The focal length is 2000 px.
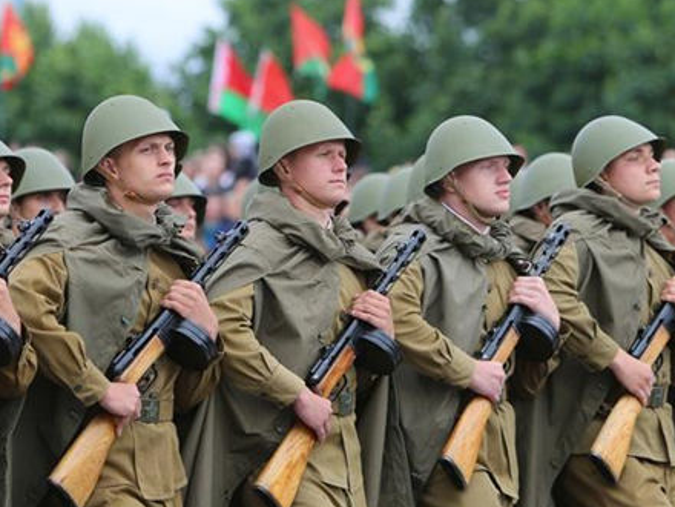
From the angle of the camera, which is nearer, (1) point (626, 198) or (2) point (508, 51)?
(1) point (626, 198)

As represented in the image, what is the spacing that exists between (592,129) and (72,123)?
4295cm

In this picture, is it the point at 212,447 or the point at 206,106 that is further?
the point at 206,106

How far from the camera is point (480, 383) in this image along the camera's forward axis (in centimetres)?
827

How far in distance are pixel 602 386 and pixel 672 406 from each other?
53cm

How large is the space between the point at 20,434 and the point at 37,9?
56.8m

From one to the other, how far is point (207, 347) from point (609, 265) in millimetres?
2258

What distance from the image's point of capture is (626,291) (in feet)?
29.3

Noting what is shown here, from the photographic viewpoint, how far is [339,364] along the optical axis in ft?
26.0

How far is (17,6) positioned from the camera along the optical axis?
70.4m

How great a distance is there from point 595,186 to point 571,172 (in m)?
1.23

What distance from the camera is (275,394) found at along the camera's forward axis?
25.2ft

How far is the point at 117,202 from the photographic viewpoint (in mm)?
7933

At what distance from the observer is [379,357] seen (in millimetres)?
7939

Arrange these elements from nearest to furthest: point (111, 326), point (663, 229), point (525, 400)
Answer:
point (111, 326) < point (525, 400) < point (663, 229)

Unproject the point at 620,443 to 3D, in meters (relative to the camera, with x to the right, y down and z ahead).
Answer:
(1.22, 0.82, 8.59)

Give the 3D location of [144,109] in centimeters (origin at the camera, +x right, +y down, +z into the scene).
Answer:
(-76, -57, 794)

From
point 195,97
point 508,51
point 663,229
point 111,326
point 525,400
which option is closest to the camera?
point 111,326

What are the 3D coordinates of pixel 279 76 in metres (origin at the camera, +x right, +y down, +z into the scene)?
(-0.67, -2.06, 23.32)

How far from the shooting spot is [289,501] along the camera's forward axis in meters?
7.67

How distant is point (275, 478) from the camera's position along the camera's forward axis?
7.64 metres

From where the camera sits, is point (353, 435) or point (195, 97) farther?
point (195, 97)

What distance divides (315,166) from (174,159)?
0.62m
